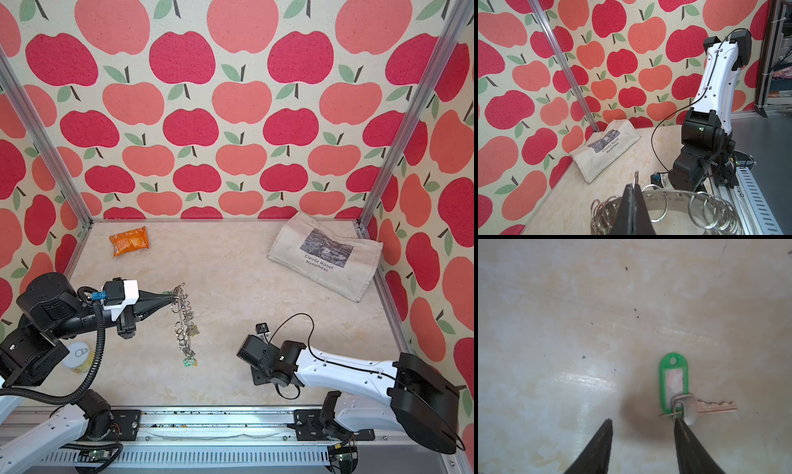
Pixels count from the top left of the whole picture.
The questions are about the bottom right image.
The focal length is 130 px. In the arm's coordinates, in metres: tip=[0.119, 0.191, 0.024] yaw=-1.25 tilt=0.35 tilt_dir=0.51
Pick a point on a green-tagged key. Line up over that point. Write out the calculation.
Green-tagged key: pixel (690, 409)
Where the gripper would land: (643, 413)
Gap right in the image ≈ 0.038 m
Gap up in the image ≈ 0.004 m
Image right, in the arm's axes = (cos(yaw), sin(yaw)) = (cos(-1.25), sin(-1.25)) = (0.315, -0.949)
Image up, in the arm's axes = (-sin(yaw), cos(yaw)) = (0.949, 0.315)
Move = gap right × image right + gap up × image up = 0.038 × (0.315, -0.949) + 0.004 × (0.949, 0.315) = (0.016, -0.035) m
Target = tip + move = (0.119, 0.191) + (0.016, -0.035) = (0.135, 0.156) m
Distance to move = √(0.016² + (-0.035)²) = 0.038 m
Already lined up (within 0.02 m)? 0.038 ≥ 0.02, so no
